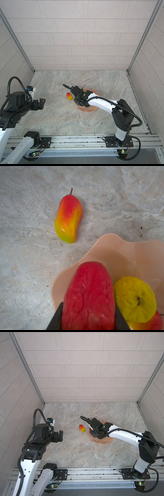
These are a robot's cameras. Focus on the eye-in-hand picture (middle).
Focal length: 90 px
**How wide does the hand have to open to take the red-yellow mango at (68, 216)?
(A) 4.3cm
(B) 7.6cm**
A

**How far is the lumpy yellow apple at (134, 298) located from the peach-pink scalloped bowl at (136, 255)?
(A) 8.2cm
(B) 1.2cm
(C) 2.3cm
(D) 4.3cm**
A

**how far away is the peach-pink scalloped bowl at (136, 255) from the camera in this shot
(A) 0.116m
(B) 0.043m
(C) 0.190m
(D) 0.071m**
C

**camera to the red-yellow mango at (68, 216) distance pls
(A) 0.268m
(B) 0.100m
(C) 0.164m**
C

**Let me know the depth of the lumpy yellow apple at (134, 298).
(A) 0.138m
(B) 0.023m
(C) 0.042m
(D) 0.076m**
A

